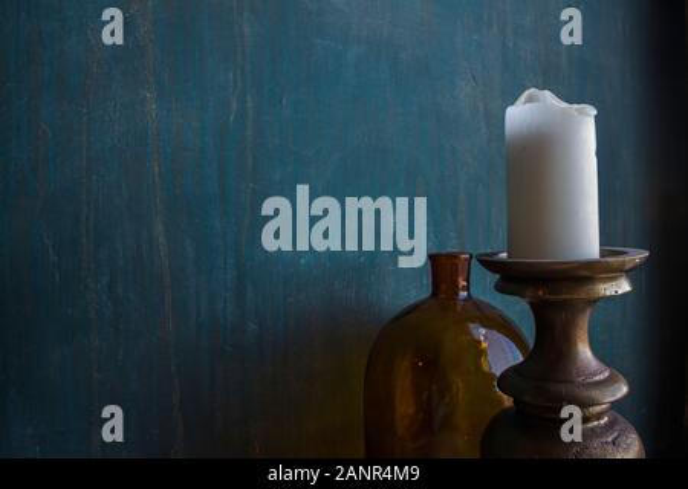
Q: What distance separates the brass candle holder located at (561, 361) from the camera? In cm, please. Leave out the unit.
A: 75.0
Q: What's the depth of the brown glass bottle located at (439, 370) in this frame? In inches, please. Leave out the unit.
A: 34.8
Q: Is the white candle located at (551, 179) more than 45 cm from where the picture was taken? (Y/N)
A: Y
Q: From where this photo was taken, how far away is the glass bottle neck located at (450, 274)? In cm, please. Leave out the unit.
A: 91.0
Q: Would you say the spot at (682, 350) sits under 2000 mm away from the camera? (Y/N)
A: Y
